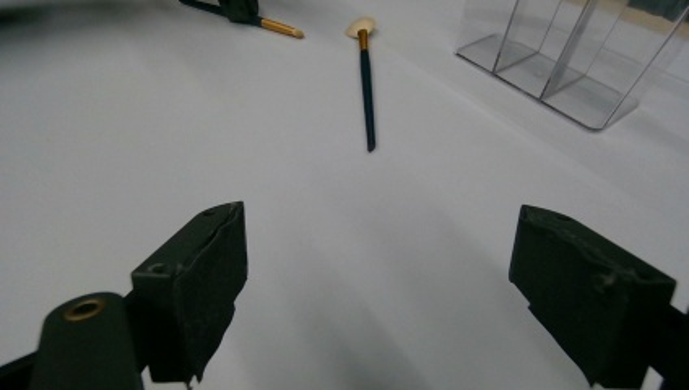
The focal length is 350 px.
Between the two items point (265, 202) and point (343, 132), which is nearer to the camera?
point (265, 202)

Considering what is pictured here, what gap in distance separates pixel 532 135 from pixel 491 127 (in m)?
0.025

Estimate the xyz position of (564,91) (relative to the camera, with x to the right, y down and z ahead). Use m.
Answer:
(0.150, -0.071, 0.237)

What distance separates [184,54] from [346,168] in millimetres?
189

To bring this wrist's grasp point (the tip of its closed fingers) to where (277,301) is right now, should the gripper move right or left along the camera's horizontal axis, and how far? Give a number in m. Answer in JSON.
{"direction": "left", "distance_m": 0.038}

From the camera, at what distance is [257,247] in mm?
174

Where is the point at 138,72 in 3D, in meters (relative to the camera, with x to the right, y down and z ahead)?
(-0.161, -0.098, 0.277)

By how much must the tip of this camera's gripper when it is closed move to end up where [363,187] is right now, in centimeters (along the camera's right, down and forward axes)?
(0.2, -1.3, 8.4)

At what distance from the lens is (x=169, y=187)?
0.200m

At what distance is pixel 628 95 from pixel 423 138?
5.05 inches

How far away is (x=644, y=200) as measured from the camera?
0.611ft

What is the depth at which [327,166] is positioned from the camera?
207 mm

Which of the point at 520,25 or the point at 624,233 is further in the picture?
the point at 520,25

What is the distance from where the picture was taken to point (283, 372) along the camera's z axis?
13.8 centimetres

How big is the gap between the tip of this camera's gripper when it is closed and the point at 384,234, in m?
0.067

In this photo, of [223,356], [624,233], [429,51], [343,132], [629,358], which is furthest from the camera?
[429,51]

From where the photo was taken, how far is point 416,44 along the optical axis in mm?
291

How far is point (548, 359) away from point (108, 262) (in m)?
0.202

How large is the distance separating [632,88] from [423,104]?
12.4 cm

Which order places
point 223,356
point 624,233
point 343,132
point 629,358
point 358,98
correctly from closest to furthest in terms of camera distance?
point 629,358, point 223,356, point 624,233, point 343,132, point 358,98

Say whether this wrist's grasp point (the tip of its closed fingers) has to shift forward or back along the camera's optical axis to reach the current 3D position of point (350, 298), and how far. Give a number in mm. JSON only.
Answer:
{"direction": "forward", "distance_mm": 44}

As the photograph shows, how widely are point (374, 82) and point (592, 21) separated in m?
0.135

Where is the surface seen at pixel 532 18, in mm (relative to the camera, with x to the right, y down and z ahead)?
(121, -114, 224)

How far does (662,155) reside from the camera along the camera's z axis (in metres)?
0.207

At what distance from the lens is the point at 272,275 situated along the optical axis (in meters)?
0.165

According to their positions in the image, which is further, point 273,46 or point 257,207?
point 273,46

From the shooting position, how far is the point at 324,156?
21.2 cm
